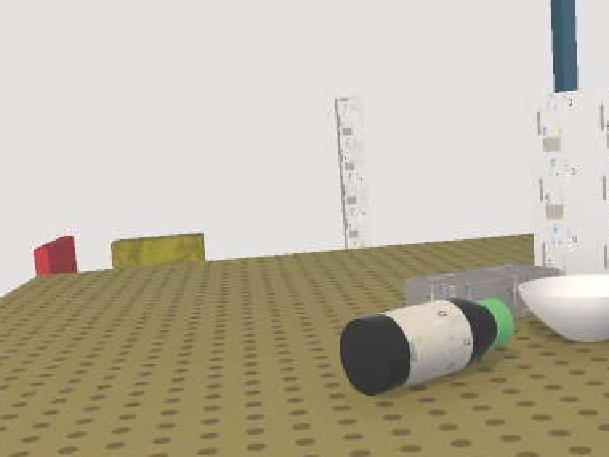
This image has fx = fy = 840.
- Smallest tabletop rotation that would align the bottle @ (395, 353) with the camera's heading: 54 degrees
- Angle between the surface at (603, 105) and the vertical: 0 degrees
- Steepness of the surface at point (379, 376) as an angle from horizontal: 89 degrees
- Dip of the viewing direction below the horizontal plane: 5 degrees
